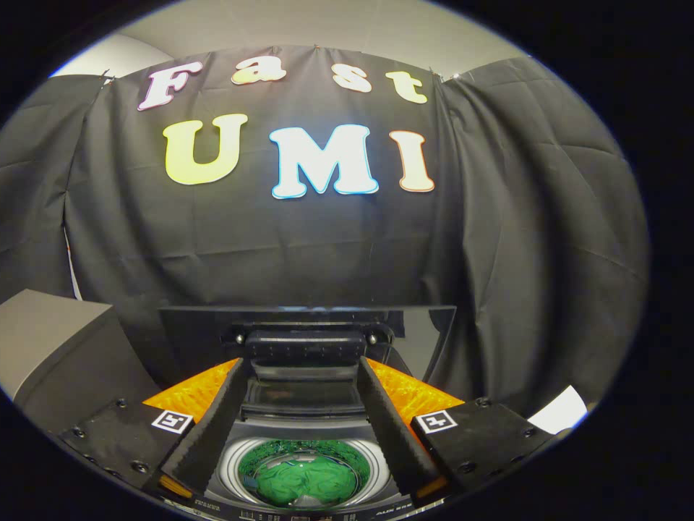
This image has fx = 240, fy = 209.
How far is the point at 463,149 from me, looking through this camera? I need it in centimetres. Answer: about 81.5 centimetres
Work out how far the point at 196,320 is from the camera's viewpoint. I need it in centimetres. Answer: about 21.1 centimetres
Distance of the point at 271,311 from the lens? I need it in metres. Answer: about 0.224 metres
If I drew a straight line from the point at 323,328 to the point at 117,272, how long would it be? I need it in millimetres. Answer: about 888 millimetres
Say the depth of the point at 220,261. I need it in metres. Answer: about 0.723 metres
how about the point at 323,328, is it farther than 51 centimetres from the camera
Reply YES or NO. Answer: NO
